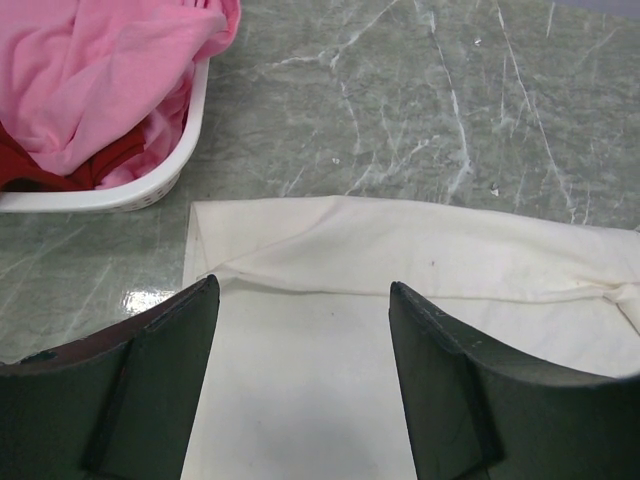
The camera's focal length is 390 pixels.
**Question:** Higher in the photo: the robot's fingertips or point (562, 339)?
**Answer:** The robot's fingertips

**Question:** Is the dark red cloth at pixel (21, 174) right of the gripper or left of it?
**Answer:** Left

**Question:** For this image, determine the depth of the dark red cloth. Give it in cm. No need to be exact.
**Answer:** About 23 centimeters

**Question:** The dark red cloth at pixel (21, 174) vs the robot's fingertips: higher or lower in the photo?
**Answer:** Higher

